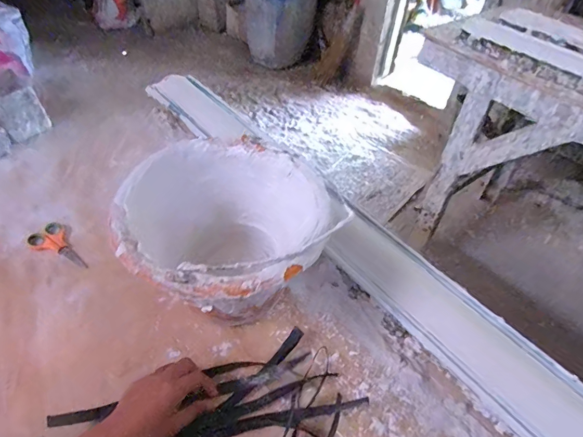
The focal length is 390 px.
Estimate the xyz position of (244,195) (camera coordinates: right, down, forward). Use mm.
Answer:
(-72, -32, 566)

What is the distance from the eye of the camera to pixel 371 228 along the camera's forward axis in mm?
590

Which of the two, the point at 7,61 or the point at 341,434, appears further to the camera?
the point at 7,61

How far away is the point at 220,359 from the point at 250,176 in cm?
25.4

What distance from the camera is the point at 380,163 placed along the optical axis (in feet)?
7.17

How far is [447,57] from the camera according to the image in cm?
131.0

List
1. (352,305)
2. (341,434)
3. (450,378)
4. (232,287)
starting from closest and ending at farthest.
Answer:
(232,287) < (341,434) < (450,378) < (352,305)

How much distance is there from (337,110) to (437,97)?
60.4cm

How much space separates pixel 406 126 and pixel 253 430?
231.5 cm

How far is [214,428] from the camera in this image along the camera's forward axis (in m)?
0.42

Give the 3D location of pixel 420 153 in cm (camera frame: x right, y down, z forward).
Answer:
(70.4, -35.1, 228.8)

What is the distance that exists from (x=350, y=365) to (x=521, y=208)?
6.507ft

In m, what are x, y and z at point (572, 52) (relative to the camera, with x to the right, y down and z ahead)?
(0.768, -0.450, 1.203)

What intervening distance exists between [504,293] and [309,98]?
176.5 cm

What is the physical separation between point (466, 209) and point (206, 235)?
5.858 feet

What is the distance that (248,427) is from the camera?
0.42 m

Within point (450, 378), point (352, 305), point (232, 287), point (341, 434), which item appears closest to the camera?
point (232, 287)

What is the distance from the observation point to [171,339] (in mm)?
487

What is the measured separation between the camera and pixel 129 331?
0.49 metres

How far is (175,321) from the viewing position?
50.6 cm

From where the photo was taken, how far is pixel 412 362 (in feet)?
1.62

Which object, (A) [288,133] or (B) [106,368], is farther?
(A) [288,133]

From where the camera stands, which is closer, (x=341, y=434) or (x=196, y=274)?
(x=196, y=274)
